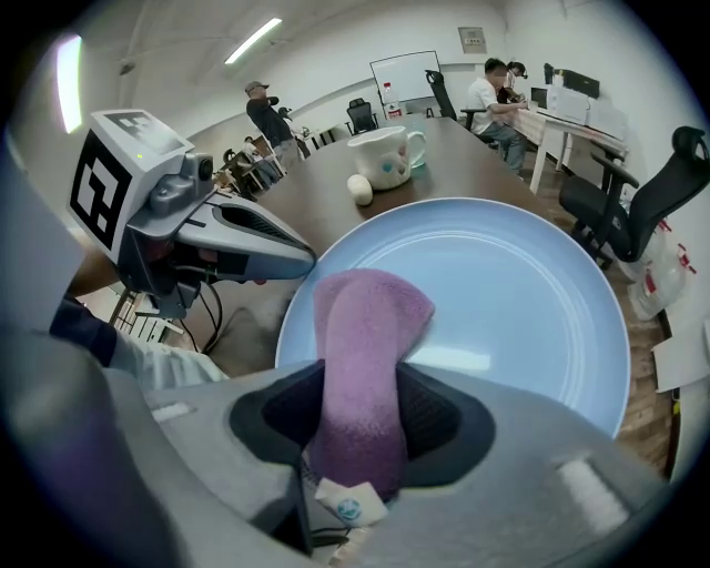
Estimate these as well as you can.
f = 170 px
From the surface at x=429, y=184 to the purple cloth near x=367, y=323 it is 25.8 centimetres.
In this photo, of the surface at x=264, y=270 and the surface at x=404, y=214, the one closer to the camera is the surface at x=264, y=270.
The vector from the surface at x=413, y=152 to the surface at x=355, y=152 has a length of 11.0 centimetres.
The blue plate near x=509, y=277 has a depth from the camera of 11.3 centimetres.
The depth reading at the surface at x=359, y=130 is 287.8 centimetres.
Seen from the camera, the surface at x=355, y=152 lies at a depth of 22.6 centimetres.
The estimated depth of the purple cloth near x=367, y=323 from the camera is 9.1 centimetres.
